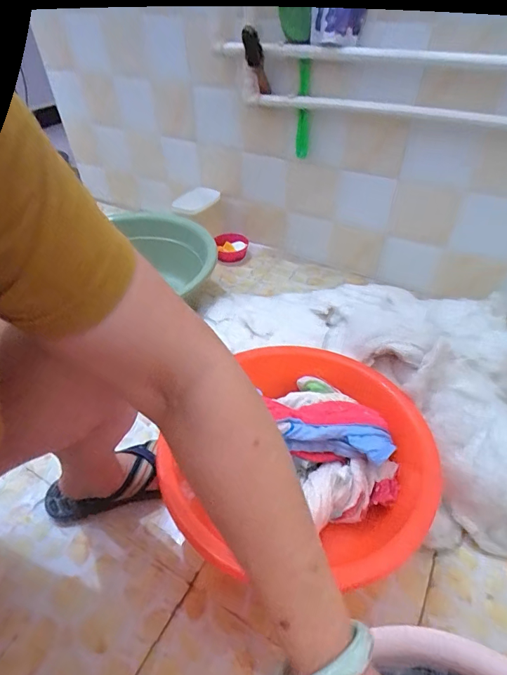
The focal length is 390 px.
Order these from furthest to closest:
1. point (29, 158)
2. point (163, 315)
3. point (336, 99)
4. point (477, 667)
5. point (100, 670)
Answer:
point (336, 99) → point (100, 670) → point (477, 667) → point (163, 315) → point (29, 158)

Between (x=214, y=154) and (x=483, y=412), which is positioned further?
(x=214, y=154)

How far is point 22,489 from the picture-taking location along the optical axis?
681 mm

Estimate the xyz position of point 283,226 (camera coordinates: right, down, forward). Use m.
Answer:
(0.090, -0.334, 1.184)

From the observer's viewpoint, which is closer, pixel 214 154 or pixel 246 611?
pixel 246 611

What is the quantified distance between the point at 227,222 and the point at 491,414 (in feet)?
3.030

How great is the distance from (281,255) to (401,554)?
0.895 m

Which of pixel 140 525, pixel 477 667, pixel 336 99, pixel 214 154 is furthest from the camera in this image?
pixel 214 154

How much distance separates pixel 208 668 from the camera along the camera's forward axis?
0.512 m

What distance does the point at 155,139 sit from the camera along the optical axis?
117.2 centimetres

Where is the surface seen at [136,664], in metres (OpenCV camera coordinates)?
(-0.153, 0.428, 0.512)

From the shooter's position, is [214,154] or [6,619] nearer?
[6,619]

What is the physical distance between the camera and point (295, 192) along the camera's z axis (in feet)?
3.559

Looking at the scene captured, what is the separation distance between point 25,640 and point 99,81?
1.336m

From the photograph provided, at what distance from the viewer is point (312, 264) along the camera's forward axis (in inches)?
47.71

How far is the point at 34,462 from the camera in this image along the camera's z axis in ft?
2.300

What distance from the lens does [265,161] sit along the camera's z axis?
3.516 feet

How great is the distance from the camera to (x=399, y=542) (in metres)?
0.468

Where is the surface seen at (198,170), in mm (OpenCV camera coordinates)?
(-162, -493, 1154)

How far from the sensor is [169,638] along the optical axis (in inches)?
20.99

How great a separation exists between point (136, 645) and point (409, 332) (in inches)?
25.15

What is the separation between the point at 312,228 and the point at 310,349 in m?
0.553

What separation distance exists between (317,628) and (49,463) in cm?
62.3
